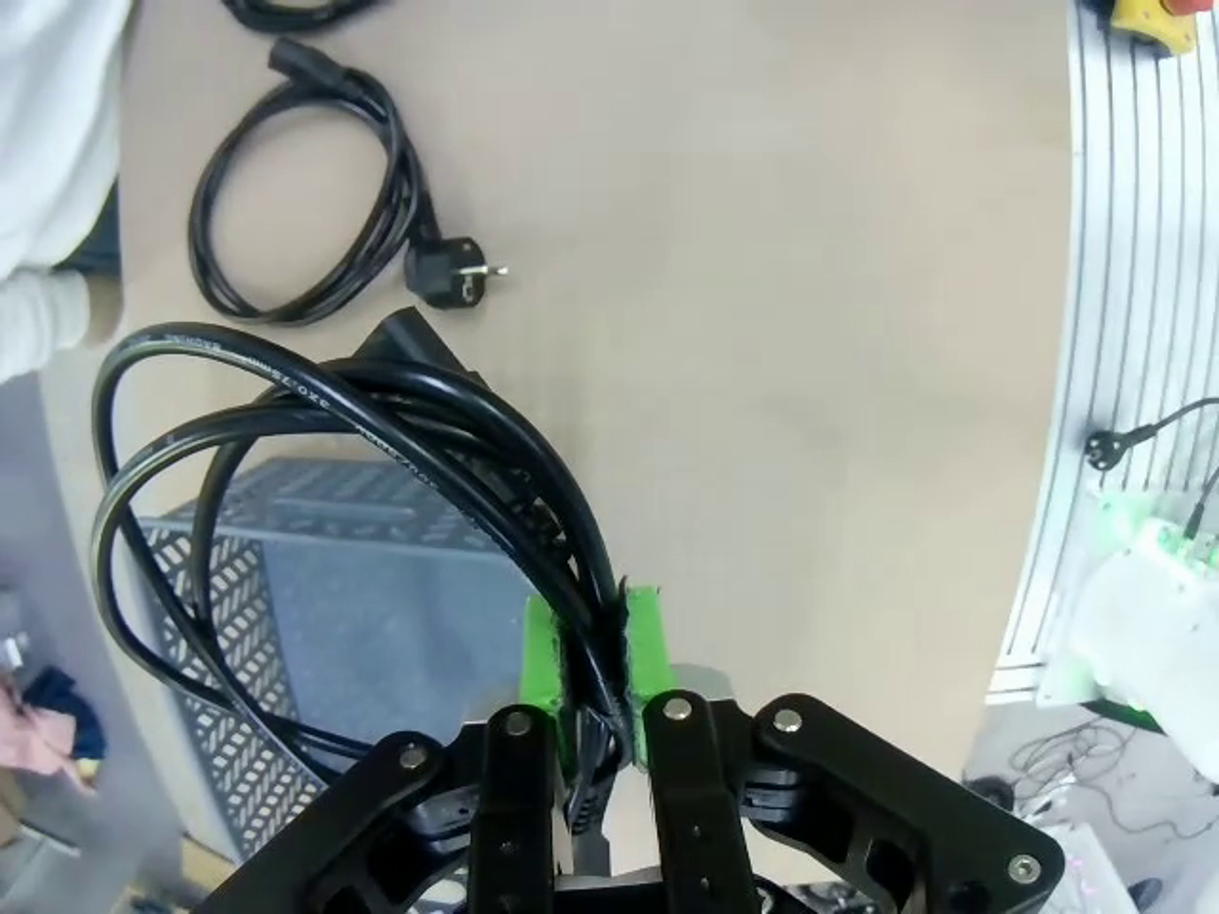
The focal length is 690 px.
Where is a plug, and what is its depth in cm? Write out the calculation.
Position in the image: (446, 271)
Edges: (457, 238), (457, 307)
Span in the image = 307 - 238 = 69 px
Physical span ~ 3.6 cm
Depth = focal length * physical span / span in the image = 690 * 3.6 / 69 = 36.0 cm
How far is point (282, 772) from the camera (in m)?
0.439
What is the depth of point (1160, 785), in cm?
152.6
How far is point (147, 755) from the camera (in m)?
1.786
